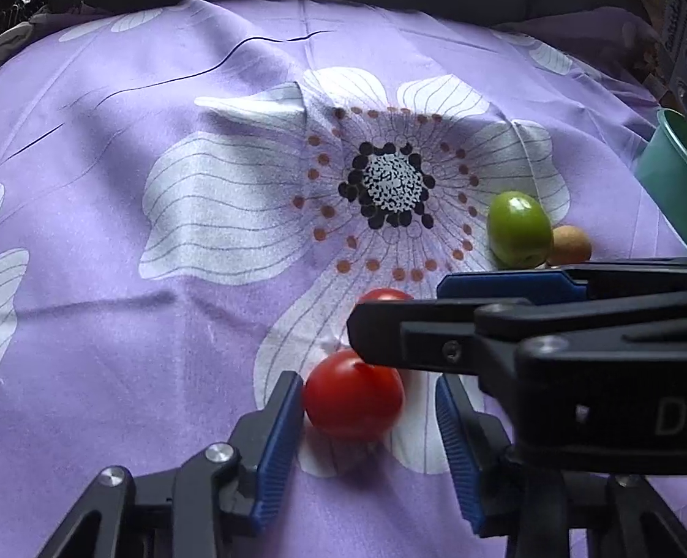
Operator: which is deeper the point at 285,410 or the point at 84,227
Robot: The point at 84,227 is further away.
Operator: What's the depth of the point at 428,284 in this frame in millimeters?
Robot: Estimated at 158mm.
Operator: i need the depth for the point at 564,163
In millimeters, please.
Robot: 200mm, roughly.
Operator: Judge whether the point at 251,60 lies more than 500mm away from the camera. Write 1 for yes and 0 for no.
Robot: 0
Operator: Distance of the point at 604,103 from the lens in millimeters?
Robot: The point at 604,103 sits about 319mm away.
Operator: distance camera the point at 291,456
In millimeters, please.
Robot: 97mm.
